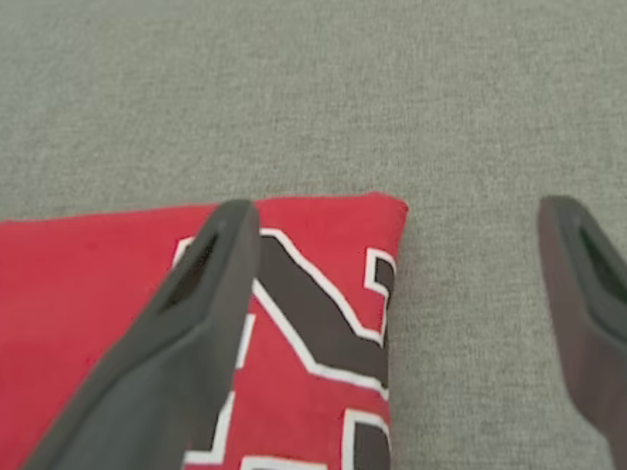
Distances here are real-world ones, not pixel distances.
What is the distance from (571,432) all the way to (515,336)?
30mm

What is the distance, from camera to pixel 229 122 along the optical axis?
277mm

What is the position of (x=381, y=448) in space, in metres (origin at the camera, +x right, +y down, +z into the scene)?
(0.016, 0.050, 0.170)

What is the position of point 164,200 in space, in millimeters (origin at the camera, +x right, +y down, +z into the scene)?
(-54, -13, 260)

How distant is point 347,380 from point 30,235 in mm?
110

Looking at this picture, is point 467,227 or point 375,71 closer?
point 467,227

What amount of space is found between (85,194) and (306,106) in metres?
0.090

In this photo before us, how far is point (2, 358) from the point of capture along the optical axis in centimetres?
18.9

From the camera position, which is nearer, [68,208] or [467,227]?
[467,227]

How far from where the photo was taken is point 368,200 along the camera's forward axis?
21.3 cm

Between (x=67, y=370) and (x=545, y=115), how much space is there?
6.91 inches

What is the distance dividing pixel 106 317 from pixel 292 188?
0.082m

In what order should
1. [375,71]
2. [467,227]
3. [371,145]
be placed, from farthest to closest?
[375,71], [371,145], [467,227]

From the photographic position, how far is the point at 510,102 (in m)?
0.252

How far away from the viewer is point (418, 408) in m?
0.197

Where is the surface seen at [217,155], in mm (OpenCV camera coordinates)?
(-37, -31, 267)

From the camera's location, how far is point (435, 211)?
0.231 m

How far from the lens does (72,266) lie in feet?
0.679

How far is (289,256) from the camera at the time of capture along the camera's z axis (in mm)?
197

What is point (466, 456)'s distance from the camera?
18.8 centimetres

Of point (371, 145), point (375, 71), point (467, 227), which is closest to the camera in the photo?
point (467, 227)

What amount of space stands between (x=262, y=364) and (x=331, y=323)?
0.78 inches
